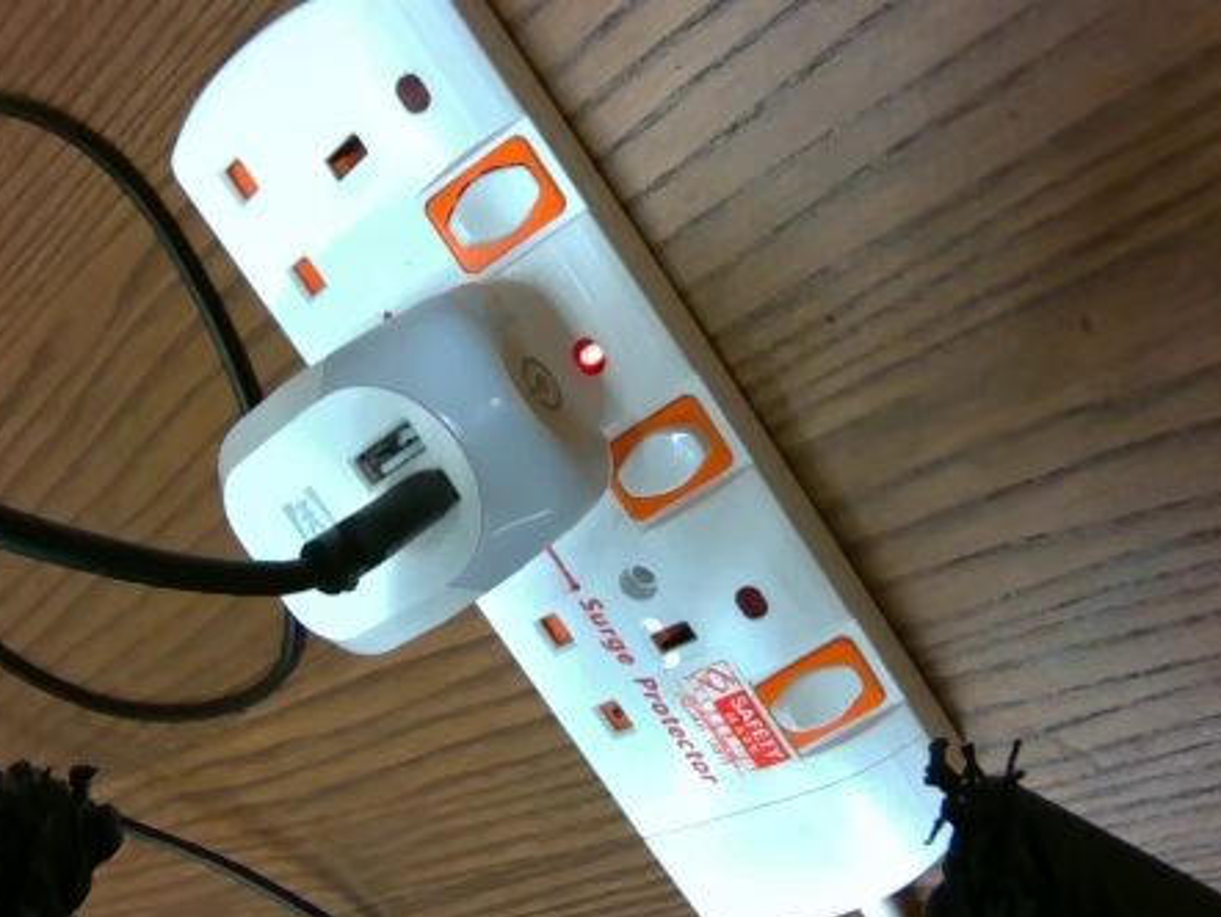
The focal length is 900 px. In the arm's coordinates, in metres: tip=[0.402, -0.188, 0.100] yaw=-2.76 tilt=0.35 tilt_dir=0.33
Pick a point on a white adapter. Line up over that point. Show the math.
White adapter: pixel (523, 465)
Going straight down, the gripper lands at: (682, 518)
Offset right in the picture ~ -0.019 m
Offset up in the picture ~ 0.020 m
Picture right, in the arm's axes = (cos(yaw), sin(yaw)) = (cos(-2.76), sin(-2.76)) = (-0.928, -0.372)
Picture up, in the arm's axes = (-sin(yaw), cos(yaw)) = (0.372, -0.928)
Move = offset right * picture right + offset up * picture up = -0.019 * (-0.928, -0.372) + 0.020 * (0.372, -0.928) = (0.025, -0.011) m
New position = tip + move = (0.402, -0.188) + (0.025, -0.011) = (0.427, -0.199) m
Length of the move = sqrt(0.025**2 + (-0.011)**2) = 0.027 m
Lined up before moving (within 0.02 m)? 0.027 >= 0.02, so no
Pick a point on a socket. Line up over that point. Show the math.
Socket: pixel (755, 689)
Going straight down, the gripper lands at: (682, 518)
Offset right in the picture ~ 0.017 m
Offset up in the picture ~ -0.034 m
Picture right, in the arm's axes = (cos(yaw), sin(yaw)) = (cos(-2.76), sin(-2.76)) = (-0.928, -0.372)
Picture up, in the arm's axes = (-sin(yaw), cos(yaw)) = (0.372, -0.928)
Move = offset right * picture right + offset up * picture up = 0.017 * (-0.928, -0.372) + (-0.034) * (0.372, -0.928) = (-0.028, 0.025) m
New position = tip + move = (0.402, -0.188) + (-0.028, 0.025) = (0.374, -0.163) m
Length of the move = sqrt((-0.028)**2 + 0.025**2) = 0.038 m
Lined up before moving (within 0.02 m)? 0.038 >= 0.02, so no
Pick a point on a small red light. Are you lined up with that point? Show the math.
Small red light: pixel (592, 357)
Going straight down, the gripper lands at: (682, 518)
Offset right in the picture ~ -0.018 m
Offset up in the picture ~ 0.028 m
Picture right, in the arm's axes = (cos(yaw), sin(yaw)) = (cos(-2.76), sin(-2.76)) = (-0.928, -0.372)
Picture up, in the arm's axes = (-sin(yaw), cos(yaw)) = (0.372, -0.928)
Move = offset right * picture right + offset up * picture up = -0.018 * (-0.928, -0.372) + 0.028 * (0.372, -0.928) = (0.027, -0.019) m
New position = tip + move = (0.402, -0.188) + (0.027, -0.019) = (0.429, -0.207) m
Length of the move = sqrt(0.027**2 + (-0.019)**2) = 0.033 m
Lined up (within 0.02 m)? 0.033 >= 0.02, so no
